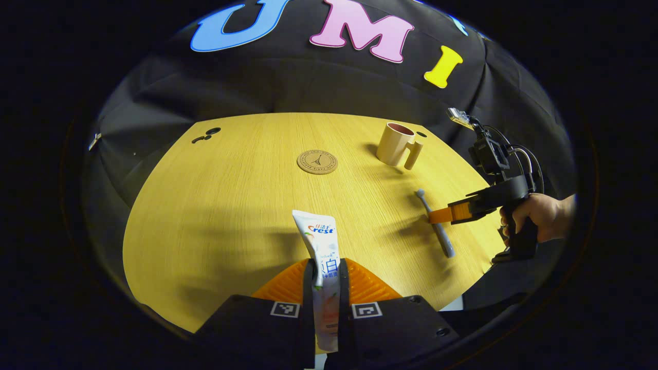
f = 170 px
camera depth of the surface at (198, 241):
18.7 cm
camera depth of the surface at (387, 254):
23.2 cm
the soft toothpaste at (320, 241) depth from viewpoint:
13.3 cm
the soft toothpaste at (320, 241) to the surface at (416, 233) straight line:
22.2 cm
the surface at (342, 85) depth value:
45.8 cm
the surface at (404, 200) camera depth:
32.1 cm
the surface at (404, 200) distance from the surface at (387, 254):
14.4 cm
